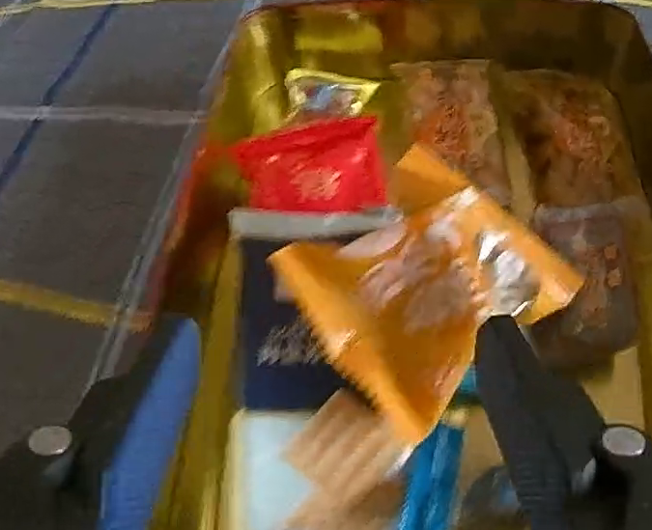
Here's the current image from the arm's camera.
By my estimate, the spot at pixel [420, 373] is 16.7 cm from the camera.
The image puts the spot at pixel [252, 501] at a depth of 17.0 cm.
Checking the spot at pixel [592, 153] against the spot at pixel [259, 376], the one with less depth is the spot at pixel [259, 376].
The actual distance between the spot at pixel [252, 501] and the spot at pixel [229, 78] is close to 15.9 cm.
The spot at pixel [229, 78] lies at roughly 22.8 cm from the camera.
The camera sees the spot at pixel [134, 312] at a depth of 23.4 cm.
